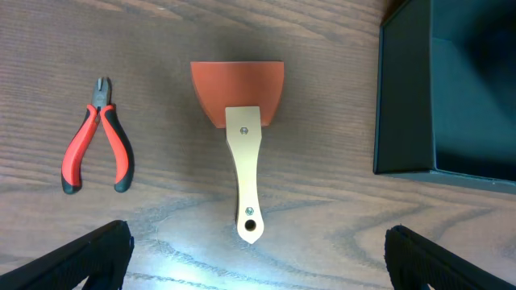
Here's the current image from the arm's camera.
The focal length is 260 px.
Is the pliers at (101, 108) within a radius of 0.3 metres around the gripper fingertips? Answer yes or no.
Yes.
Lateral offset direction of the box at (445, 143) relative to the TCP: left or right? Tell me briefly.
Right for the box at (445, 143).
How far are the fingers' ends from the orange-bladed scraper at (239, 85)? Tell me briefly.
About 0.195 metres.
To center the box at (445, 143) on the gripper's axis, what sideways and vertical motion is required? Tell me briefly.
You'd move 0.213 metres right and 0.057 metres down.
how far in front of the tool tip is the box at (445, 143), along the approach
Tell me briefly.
0.198 metres from the fingertips.
